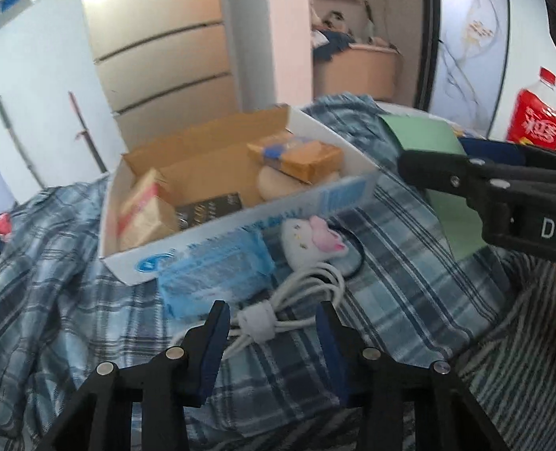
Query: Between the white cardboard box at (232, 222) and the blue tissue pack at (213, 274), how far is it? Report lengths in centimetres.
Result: It's about 3.9 cm.
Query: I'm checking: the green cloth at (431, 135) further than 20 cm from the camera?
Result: nope
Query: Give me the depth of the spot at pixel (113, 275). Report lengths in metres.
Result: It's roughly 0.176 m from the lens.
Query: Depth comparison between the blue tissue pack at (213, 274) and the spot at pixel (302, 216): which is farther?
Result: I think the spot at pixel (302, 216).
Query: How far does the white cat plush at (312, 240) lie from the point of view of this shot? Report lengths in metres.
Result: Roughly 0.163 m.
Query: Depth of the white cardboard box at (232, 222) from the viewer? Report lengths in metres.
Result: The camera is 0.168 m from the white cardboard box at (232, 222).
